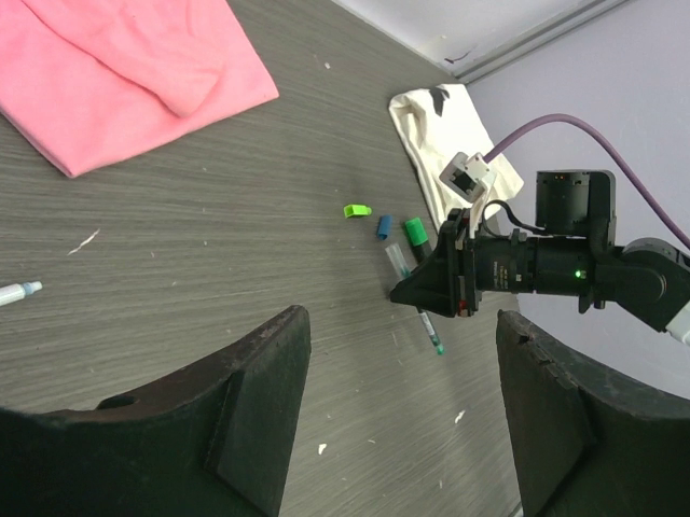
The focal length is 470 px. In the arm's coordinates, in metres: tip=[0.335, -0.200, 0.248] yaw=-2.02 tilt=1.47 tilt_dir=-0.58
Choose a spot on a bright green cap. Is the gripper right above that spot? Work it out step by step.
Bright green cap: pixel (357, 211)
Where the gripper would land: (95, 413)
Gap right in the picture ~ 0.181 m
Gap up in the picture ~ 0.242 m
Picture right, in the arm's axes = (cos(yaw), sin(yaw)) = (cos(-2.02), sin(-2.02)) = (-0.434, -0.901)
Picture up, in the arm's axes = (-sin(yaw), cos(yaw)) = (0.901, -0.434)
Move = gap right * picture right + gap up * picture up = 0.181 * (-0.434, -0.901) + 0.242 * (0.901, -0.434) = (0.139, -0.268) m
New position = tip + move = (0.335, -0.200) + (0.139, -0.268) = (0.474, -0.468) m
Length of the move = sqrt(0.139**2 + (-0.268)**2) = 0.302 m
Lined up (within 0.02 m)? 0.302 >= 0.02, so no
